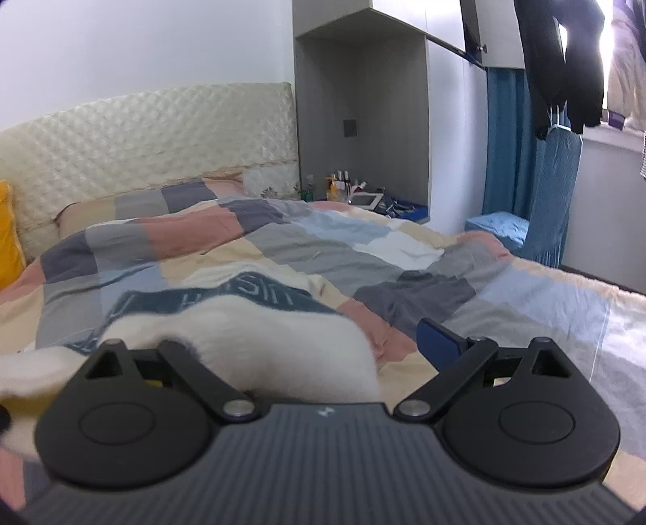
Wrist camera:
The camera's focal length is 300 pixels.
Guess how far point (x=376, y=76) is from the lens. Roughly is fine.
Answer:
Approximately 52 in
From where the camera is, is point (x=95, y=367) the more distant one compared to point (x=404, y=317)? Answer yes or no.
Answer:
No
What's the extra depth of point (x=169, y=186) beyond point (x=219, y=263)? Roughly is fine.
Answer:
Approximately 11 in
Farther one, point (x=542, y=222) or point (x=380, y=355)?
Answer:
Point (x=542, y=222)
